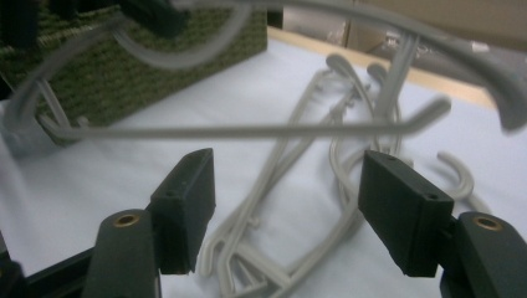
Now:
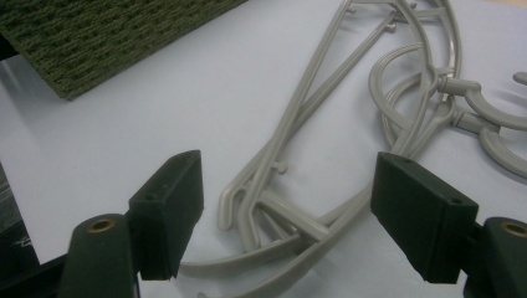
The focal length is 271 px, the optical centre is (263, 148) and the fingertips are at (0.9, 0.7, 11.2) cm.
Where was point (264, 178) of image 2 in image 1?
[240, 231]
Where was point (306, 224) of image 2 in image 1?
[273, 273]
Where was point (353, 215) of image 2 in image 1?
[311, 265]
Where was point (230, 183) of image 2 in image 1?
[212, 235]
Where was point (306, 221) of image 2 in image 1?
[273, 271]
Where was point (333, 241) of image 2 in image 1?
[294, 288]
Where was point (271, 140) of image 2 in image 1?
[248, 198]
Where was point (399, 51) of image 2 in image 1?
[355, 122]
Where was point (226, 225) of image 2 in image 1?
[207, 272]
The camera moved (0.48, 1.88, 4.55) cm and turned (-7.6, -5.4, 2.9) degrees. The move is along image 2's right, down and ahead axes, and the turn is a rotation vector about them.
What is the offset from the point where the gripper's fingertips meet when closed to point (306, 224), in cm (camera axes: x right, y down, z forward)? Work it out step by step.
Match in image 1: (273, 273)
Lens distortion: small
With the camera's turn undone = (273, 273) rotated by (7.6, 5.4, -2.9) degrees = (303, 231)
Shift in y = 231 − 224 = 7 px, too small to triangulate
Depth by eye ≈ 16.0 cm
Right of the camera = (x − centre x) × depth ÷ focal length = (306 − 263) × 16.0 ÷ 271 = 2.5 cm
Down from the camera = (y − centre y) × depth ÷ focal length = (224 − 148) × 16.0 ÷ 271 = 4.5 cm
From the fingertips = (right, down, depth) − fingertips = (2.5, 4.5, 16.0) − (0.9, 0.7, 11.2) = (1.6, 3.8, 4.8) cm
Is that point where the fingertips would close? no
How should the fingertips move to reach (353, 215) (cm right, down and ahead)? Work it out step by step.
Match in image 1: (311, 265)
Lens distortion: small
With the camera's turn undone = (311, 265) rotated by (7.6, 5.4, -2.9) degrees = (340, 223)
Shift in x = 340 − 353 = -13 px
Pixels from centre = 340 − 263 = 77 px
Depth = (focal length × move right − pixels from centre × move ahead) ÷ shift = (271 × 0.48 − 77 × 4.55) ÷ (-13) = (130.08 − 350.35) ÷ (-13) = -220.27 ÷ (-13) = 16.9 cm
Right of the camera = (x − centre x) × depth ÷ focal length = (353 − 263) × 16.9 ÷ 271 = 5.6 cm
Down from the camera = (y − centre y) × depth ÷ focal length = (215 − 148) × 16.9 ÷ 271 = 4.2 cm
From the fingertips = (right, down, depth) − fingertips = (5.6, 4.2, 16.9) − (0.9, 0.7, 11.2) = (4.7, 3.5, 5.7) cm
Is that point where the fingertips would close? no
